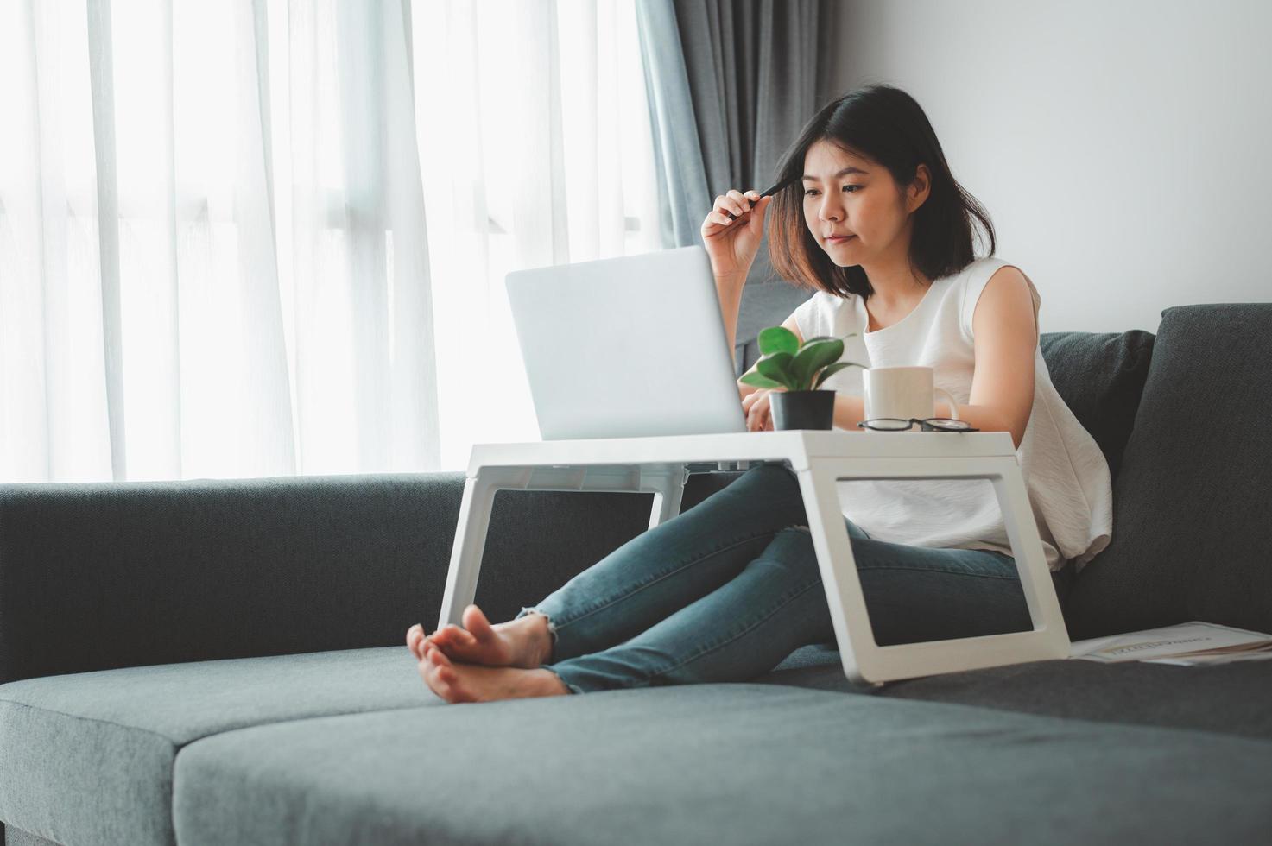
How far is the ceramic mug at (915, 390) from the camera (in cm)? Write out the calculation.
Endpoints: (864, 414), (957, 411)
Physical span ~ 9.7 cm
Apparent span = sqrt((957 - 864)**2 + (414 - 411)**2) = 93 px
Focal length ~ 1270 px
Depth = focal length * physical span / apparent span = 1270 * 9.7 / 93 = 132.5 cm
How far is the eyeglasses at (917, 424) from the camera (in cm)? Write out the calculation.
Endpoints: (859, 424), (970, 425)
Physical span ~ 11.4 cm
Apparent span = sqrt((970 - 859)**2 + (425 - 424)**2) = 111 px
Depth = focal length * physical span / apparent span = 1270 * 11.4 / 111 = 130.4 cm
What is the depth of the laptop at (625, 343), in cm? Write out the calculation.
Endpoints: (523, 364), (725, 336)
Physical span ~ 21.6 cm
Apparent span = sqrt((725 - 523)**2 + (364 - 336)**2) = 204 px
Depth = focal length * physical span / apparent span = 1270 * 21.6 / 204 = 134.5 cm
